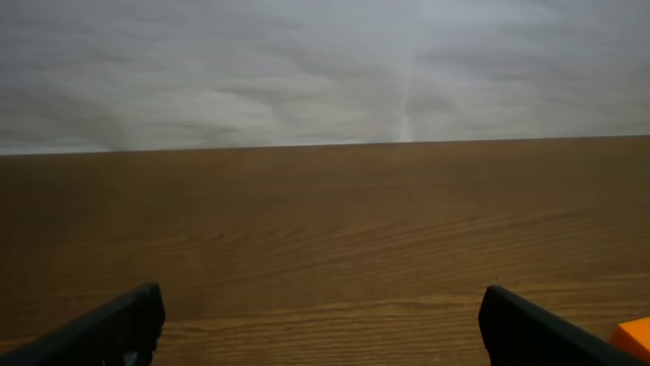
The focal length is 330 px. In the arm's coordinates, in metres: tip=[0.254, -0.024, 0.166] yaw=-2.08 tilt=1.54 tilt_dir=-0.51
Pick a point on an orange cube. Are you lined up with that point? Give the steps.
Orange cube: pixel (632, 336)
Going straight down, the gripper lands: below the picture
Error right in the picture ≈ 0.197 m
Error up in the picture ≈ 0.082 m
Picture right, in the arm's axes = (cos(yaw), sin(yaw)) = (cos(-2.08), sin(-2.08)) = (-0.487, -0.873)
Picture up, in the arm's axes = (-sin(yaw), cos(yaw)) = (0.873, -0.487)
Move = error right × picture right + error up × picture up = 0.197 × (-0.487, -0.873) + 0.082 × (0.873, -0.487) = (-0.024, -0.212) m
New position = tip + move = (0.254, -0.024) + (-0.024, -0.212) = (0.230, -0.236) m
Distance to move = √((-0.024)² + (-0.212)²) = 0.213 m
Lined up (within 0.02 m)? 0.213 ≥ 0.02, so no
